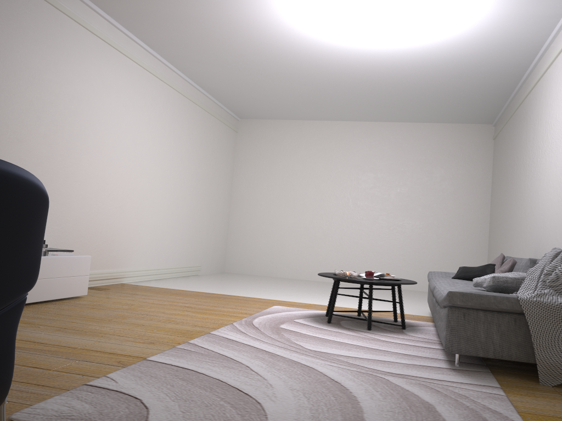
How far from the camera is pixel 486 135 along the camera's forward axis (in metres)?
9.09

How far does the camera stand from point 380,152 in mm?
9501

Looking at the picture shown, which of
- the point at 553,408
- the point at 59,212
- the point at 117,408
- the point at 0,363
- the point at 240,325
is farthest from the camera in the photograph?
the point at 59,212

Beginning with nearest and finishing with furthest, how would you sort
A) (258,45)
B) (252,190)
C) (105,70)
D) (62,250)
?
(62,250) < (105,70) < (258,45) < (252,190)

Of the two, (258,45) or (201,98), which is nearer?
(258,45)

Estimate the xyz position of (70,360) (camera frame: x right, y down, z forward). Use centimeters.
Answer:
(-123, 80, 260)

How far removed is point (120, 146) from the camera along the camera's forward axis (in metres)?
6.19

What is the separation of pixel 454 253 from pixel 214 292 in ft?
15.8

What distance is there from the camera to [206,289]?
258 inches

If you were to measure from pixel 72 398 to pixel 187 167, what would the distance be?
6308 mm

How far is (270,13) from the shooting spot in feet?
17.5

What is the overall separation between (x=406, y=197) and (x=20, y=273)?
8.98m

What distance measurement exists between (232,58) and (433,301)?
4.32 meters

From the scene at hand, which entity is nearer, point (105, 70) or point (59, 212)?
point (59, 212)

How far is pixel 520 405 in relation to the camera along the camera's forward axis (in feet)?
7.99

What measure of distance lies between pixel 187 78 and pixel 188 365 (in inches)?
237

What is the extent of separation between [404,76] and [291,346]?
486cm

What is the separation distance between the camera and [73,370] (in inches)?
95.8

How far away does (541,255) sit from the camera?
5.31m

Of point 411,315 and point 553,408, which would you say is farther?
point 411,315

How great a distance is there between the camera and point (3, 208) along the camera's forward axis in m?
0.62

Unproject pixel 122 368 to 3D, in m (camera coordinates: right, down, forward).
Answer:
(-0.93, 0.82, 2.54)

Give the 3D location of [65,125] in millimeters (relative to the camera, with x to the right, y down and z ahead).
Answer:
(-2515, -917, 5195)
